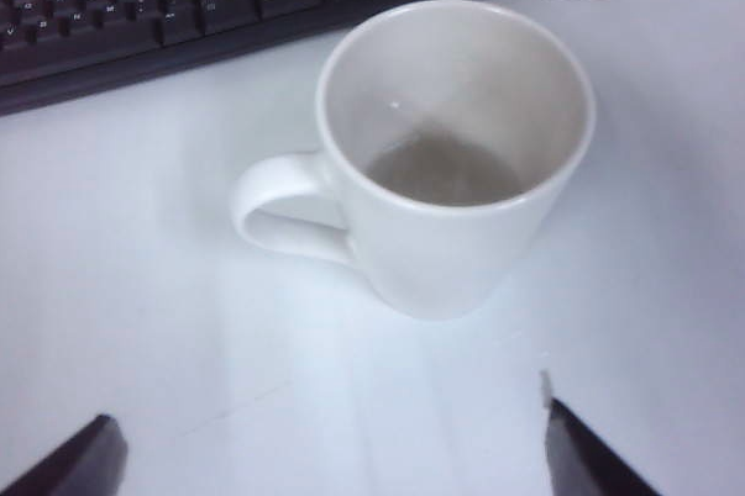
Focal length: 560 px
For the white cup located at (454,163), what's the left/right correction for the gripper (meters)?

Around 0.040 m right.

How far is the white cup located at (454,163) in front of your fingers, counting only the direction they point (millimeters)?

170 mm or so.

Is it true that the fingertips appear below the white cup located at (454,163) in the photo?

Yes.

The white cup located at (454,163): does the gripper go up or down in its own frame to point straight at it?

The gripper should go down.

